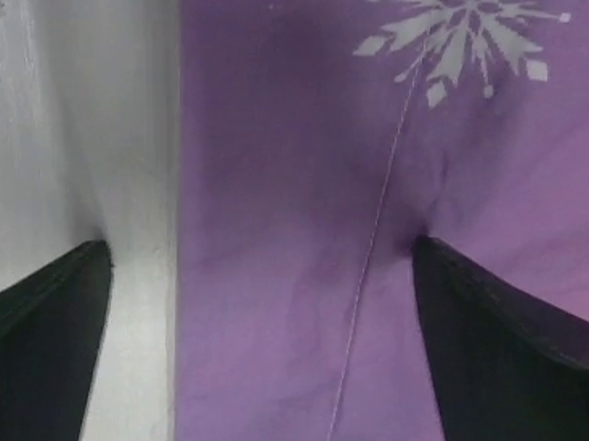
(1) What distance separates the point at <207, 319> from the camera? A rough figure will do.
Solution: 166 millimeters
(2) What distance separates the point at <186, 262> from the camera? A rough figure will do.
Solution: 152 millimeters
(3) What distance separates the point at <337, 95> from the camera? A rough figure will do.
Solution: 131 millimeters
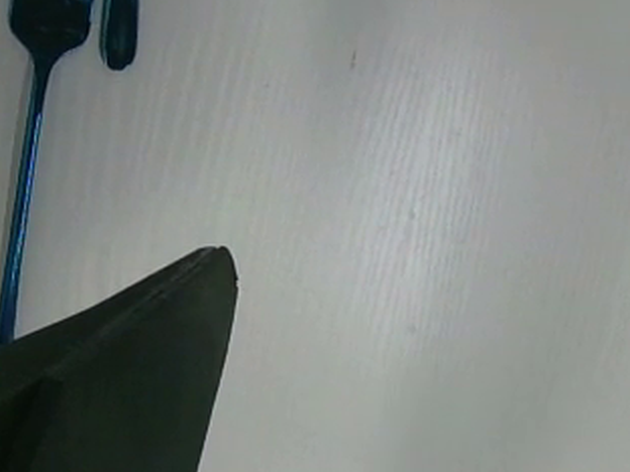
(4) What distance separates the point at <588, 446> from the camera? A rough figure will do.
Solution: 376 millimeters
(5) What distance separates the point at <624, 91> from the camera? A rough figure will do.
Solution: 316 millimeters
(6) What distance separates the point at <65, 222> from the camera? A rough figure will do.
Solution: 289 millimeters
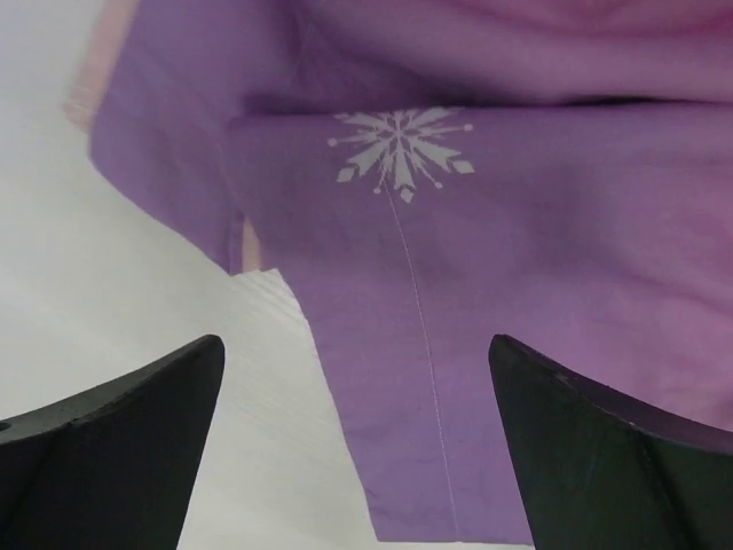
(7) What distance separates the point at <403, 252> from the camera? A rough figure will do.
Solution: 170 millimeters
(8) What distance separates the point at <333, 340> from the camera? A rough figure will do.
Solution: 197 millimeters
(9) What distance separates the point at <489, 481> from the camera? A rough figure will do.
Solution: 232 millimeters
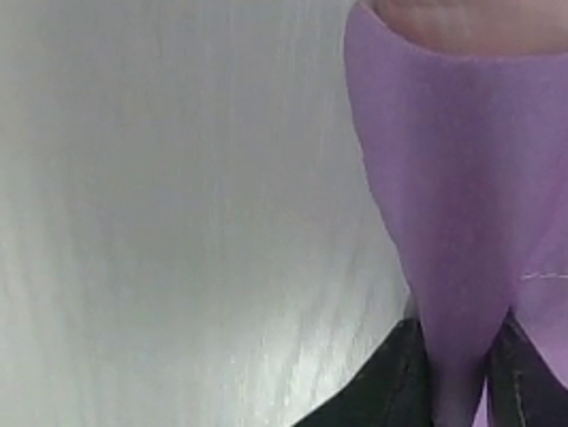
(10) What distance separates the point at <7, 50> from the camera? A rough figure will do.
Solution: 119 millimeters
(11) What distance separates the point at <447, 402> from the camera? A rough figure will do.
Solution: 146 millimeters
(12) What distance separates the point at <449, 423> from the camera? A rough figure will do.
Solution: 151 millimeters
